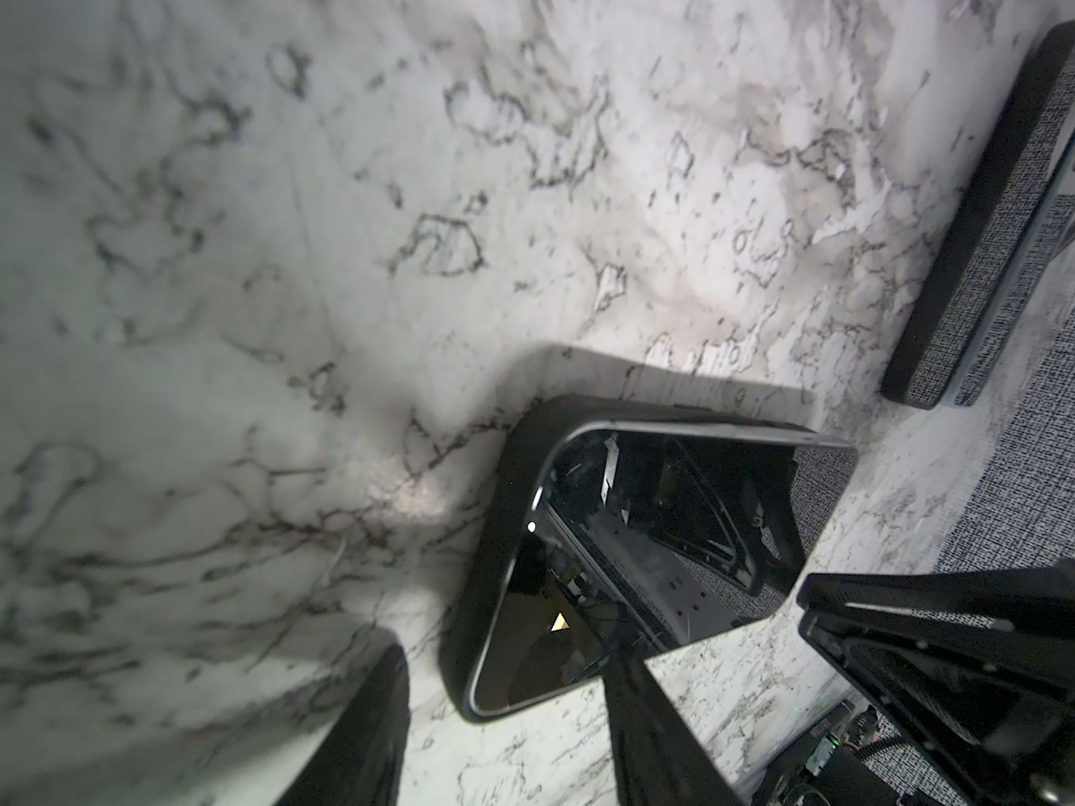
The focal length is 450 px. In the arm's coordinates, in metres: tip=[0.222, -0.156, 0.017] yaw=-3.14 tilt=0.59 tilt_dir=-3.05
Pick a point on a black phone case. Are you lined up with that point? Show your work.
Black phone case: pixel (489, 558)
Spot straight below the gripper: (492, 665)
Gap right in the image ≈ 0.004 m
Gap up in the image ≈ 0.021 m
Image right, in the arm's axes = (cos(yaw), sin(yaw)) = (cos(-3.14), sin(-3.14)) = (-1.000, -0.002)
Image up, in the arm's axes = (-sin(yaw), cos(yaw)) = (0.002, -1.000)
Move = gap right · image right + gap up · image up = 0.004 · (-1.000, -0.002) + 0.021 · (0.002, -1.000) = (-0.004, -0.021) m
Goal = tip + move = (0.222, -0.156) + (-0.004, -0.021) = (0.218, -0.177) m
Distance to move = √((-0.004)² + (-0.021)²) = 0.021 m
Lined up (within 0.02 m)? 0.021 ≥ 0.02, so no
